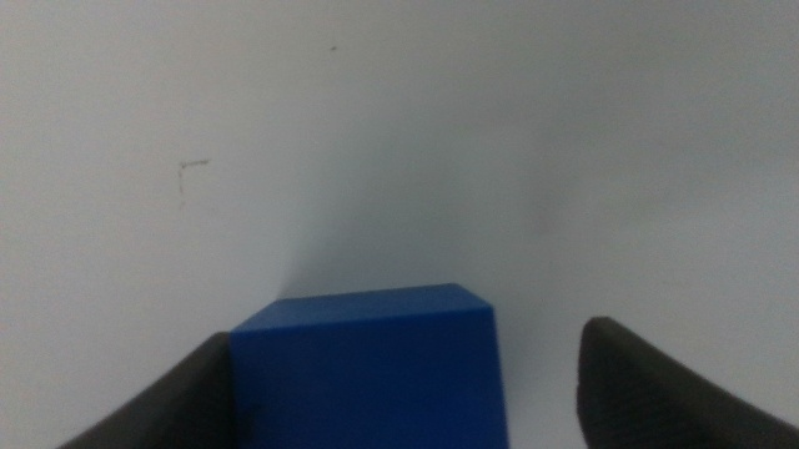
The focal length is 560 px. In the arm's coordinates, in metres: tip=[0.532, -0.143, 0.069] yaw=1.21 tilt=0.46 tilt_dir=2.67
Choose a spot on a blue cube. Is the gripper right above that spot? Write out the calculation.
Blue cube: pixel (367, 367)
Where the gripper would land: (423, 363)
Offset right in the picture: about -0.012 m
Offset up in the picture: about 0.002 m
Picture right, in the arm's axes = (cos(yaw), sin(yaw)) = (cos(1.21), sin(1.21)) = (0.353, 0.936)
Picture up, in the arm's axes = (-sin(yaw), cos(yaw)) = (-0.936, 0.353)
Move = offset right * picture right + offset up * picture up = -0.012 * (0.353, 0.936) + 0.002 * (-0.936, 0.353) = (-0.006, -0.011) m
New position = tip + move = (0.532, -0.143) + (-0.006, -0.011) = (0.526, -0.154) m
Distance to move = sqrt((-0.006)^2 + (-0.011)^2) = 0.013 m
Lined up (within 0.02 m)? 0.013 < 0.02, so yes
